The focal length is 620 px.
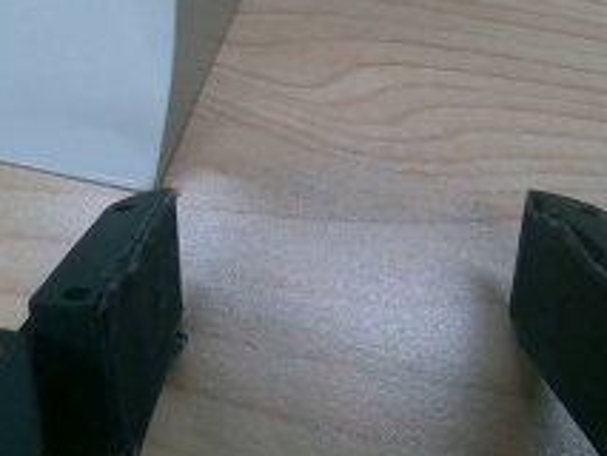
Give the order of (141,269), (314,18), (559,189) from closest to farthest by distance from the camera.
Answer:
(141,269), (559,189), (314,18)

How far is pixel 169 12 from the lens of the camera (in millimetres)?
141

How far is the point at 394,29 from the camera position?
0.460 ft

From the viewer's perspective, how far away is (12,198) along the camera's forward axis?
11.8 cm

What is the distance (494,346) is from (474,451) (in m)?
0.018

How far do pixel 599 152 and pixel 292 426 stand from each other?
0.269 ft

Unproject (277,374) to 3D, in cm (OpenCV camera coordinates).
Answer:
(-0.4, 2.4, 10.3)

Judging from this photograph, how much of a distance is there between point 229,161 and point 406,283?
4.2 cm

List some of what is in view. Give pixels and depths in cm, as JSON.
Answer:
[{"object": "desk", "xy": [577, 47], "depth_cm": 13.9}]

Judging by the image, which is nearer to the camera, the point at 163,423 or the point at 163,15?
the point at 163,423

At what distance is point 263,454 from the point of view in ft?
0.319

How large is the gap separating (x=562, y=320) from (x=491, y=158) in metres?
0.050

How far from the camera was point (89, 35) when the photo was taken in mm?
137

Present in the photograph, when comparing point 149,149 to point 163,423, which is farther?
point 149,149

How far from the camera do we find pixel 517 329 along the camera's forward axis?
0.349 ft

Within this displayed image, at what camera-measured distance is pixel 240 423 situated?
0.326ft

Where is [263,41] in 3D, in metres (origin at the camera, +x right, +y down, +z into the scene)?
(-0.009, -0.042, 0.138)

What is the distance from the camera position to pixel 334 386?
0.102 metres
